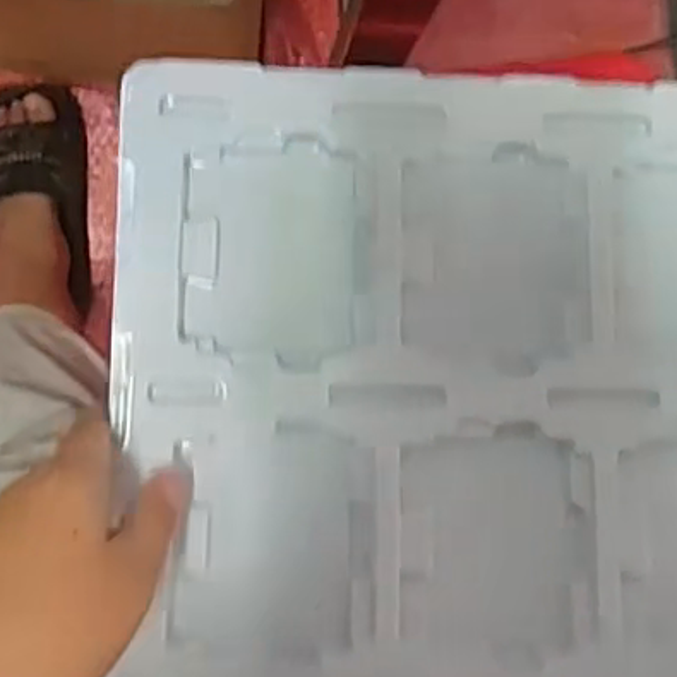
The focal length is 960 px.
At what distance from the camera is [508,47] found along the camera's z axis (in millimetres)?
978

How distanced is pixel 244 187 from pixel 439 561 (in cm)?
17.6

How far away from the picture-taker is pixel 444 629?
0.408 metres

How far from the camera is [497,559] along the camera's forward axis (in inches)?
16.33

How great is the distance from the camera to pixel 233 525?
1.324 feet

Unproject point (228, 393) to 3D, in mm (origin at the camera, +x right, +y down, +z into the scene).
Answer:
(-46, 22, 402)

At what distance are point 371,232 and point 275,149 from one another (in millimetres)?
55

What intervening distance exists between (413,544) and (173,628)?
10.2 cm

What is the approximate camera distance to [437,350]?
1.358 ft

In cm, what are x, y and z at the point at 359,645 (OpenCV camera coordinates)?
(0.8, 12.1, 39.9)

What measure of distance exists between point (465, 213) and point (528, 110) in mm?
53

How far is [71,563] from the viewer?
0.314 metres

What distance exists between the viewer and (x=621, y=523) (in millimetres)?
413

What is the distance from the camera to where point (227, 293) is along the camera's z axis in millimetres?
403

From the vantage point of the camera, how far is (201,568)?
0.399m

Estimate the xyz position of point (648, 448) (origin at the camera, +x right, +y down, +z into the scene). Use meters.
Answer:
(0.131, 0.045, 0.415)

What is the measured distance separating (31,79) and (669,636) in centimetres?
70.6

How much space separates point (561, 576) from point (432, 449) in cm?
7.5
